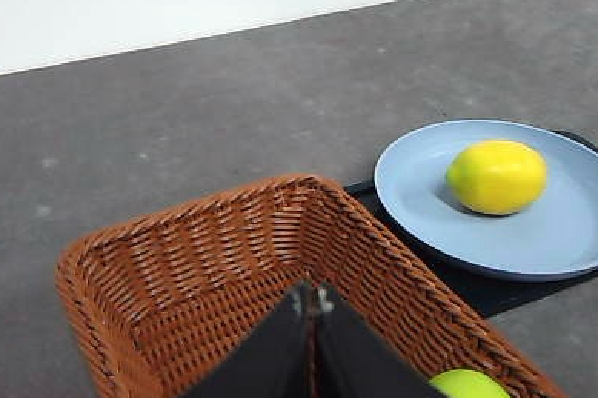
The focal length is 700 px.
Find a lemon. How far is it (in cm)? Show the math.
Position in the image: (495, 175)
Edges: (446, 177), (546, 177)
Size in pixels = 546 − 446 = 100 px
Physical size ≈ 7.5 cm
Distance from the camera = focal length × physical size / size in pixels = 700 × 7.5 / 100 = 52.5 cm
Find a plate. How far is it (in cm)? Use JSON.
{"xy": [584, 218], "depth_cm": 55.2}
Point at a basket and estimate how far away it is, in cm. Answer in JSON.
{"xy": [165, 288], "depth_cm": 46.2}
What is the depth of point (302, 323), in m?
0.11
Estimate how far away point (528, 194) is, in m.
0.53
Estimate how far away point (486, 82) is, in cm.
75.8
